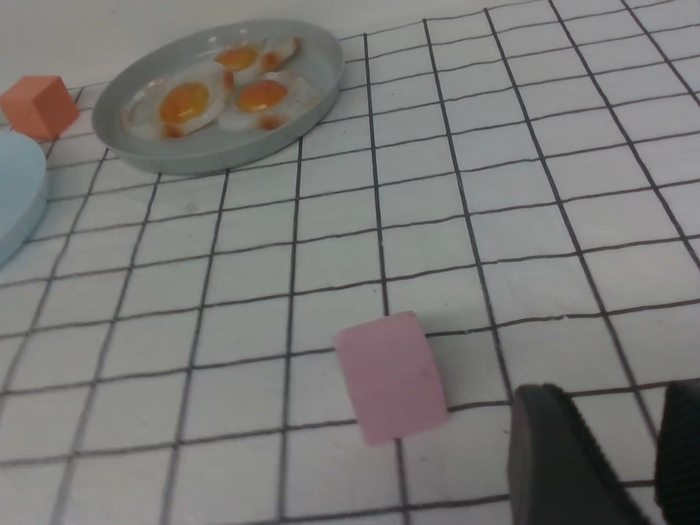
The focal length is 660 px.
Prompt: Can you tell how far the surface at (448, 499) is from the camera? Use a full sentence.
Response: In camera coordinates, the surface at (448, 499) has a depth of 0.244 m.

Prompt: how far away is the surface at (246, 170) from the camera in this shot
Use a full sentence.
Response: From the viewpoint of this photo, the surface at (246, 170) is 0.431 m away.

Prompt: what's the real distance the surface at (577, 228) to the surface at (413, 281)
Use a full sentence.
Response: In the real scene, the surface at (577, 228) and the surface at (413, 281) are separated by 0.087 m, point to point.

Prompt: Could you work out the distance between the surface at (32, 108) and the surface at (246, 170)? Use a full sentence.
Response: The real-world distance between the surface at (32, 108) and the surface at (246, 170) is approximately 0.185 m.

